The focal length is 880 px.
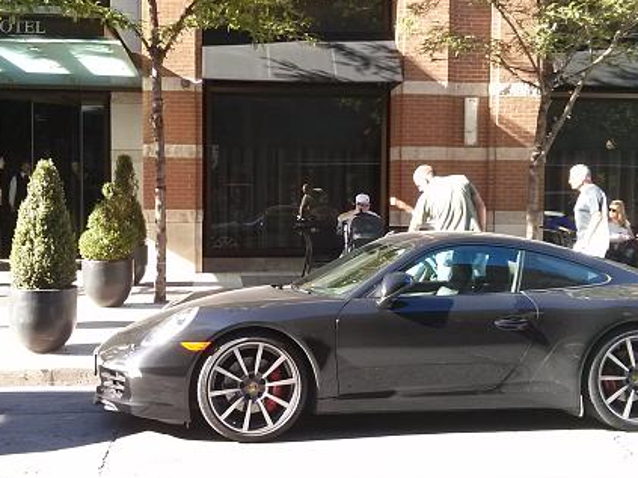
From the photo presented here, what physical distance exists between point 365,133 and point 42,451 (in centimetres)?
1071

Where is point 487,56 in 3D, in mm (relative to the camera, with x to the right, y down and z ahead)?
(2292, -2479, 12076)

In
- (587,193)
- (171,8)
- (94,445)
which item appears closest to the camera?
(94,445)

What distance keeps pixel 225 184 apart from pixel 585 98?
21.3 ft

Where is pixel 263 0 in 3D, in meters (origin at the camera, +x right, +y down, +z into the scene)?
(-0.64, -2.74, 10.14)

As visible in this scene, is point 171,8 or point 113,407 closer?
point 113,407

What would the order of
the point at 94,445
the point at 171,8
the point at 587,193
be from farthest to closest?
the point at 171,8
the point at 587,193
the point at 94,445

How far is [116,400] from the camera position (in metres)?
5.71

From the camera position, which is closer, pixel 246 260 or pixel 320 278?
pixel 320 278

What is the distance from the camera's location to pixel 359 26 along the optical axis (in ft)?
49.3

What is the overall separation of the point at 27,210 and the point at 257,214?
293 inches

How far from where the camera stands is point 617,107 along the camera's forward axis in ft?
52.0

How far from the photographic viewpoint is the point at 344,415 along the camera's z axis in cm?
618

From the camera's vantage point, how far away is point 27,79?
15404 mm

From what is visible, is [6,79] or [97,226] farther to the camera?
[6,79]

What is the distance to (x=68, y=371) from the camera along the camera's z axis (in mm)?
7434

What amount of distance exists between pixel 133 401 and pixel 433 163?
10.0 meters

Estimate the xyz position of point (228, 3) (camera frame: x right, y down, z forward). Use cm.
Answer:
(-104, -272, 1016)

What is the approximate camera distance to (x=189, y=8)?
1038 cm

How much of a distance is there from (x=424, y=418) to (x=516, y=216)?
9.24 m

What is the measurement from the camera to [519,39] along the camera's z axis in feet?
35.4

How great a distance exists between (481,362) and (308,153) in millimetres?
9885

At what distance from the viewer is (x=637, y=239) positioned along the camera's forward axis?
12222 millimetres
